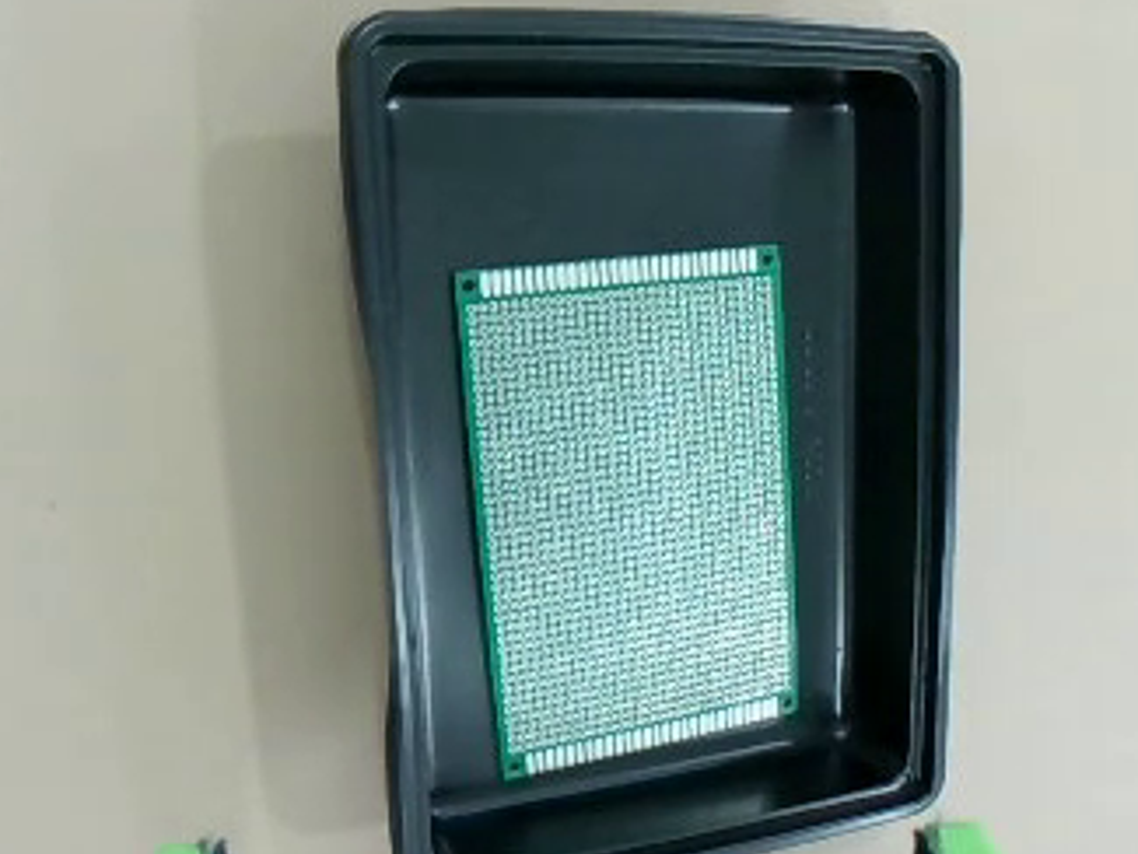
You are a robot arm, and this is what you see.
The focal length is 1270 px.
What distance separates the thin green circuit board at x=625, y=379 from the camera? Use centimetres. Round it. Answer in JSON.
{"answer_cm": 29}
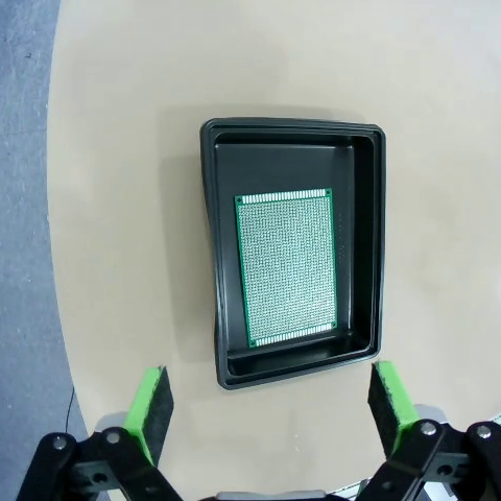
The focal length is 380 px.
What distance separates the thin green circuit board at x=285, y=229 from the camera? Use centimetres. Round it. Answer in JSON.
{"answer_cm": 29}
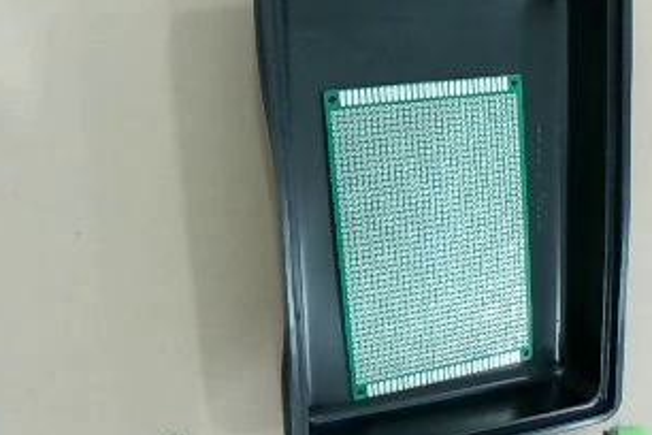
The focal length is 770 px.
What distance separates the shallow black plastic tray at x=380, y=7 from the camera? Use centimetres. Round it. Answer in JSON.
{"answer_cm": 27}
